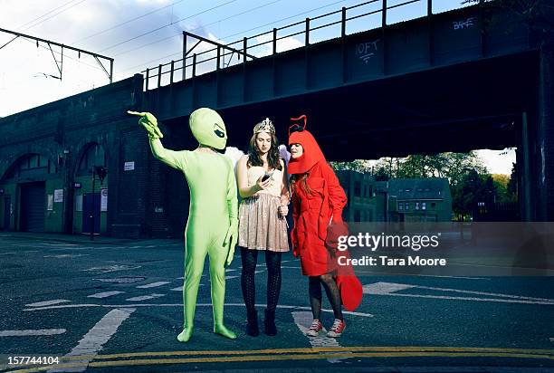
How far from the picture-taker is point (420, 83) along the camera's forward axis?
709 inches

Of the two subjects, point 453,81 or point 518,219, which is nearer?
point 453,81

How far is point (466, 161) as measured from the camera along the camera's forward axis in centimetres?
7056

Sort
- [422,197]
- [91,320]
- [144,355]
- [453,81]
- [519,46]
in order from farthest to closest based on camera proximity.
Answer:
[422,197]
[453,81]
[519,46]
[91,320]
[144,355]

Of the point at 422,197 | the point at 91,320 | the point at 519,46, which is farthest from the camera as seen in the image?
the point at 422,197

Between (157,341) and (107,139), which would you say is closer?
(157,341)

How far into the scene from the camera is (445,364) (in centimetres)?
389

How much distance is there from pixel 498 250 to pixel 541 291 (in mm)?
15176

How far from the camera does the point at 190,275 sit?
4.37 metres

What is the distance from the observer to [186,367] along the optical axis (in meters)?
3.75

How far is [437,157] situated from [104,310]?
68.6m

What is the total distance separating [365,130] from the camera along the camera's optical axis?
2534 centimetres

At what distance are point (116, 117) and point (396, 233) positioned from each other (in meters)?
18.7

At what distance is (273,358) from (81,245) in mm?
19134

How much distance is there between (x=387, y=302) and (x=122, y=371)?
174 inches

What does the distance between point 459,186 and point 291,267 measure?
70.5 metres

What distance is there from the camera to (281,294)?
7.83 meters

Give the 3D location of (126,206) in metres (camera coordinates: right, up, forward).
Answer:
(-8.50, -1.15, 27.77)

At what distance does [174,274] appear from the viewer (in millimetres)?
10711

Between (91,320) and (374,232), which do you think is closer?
(91,320)

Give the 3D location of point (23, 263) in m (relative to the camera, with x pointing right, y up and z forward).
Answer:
(-6.86, -2.07, 13.31)

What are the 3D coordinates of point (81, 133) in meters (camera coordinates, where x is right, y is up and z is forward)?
(-12.52, 3.40, 31.59)

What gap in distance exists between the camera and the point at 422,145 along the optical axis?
29172 mm
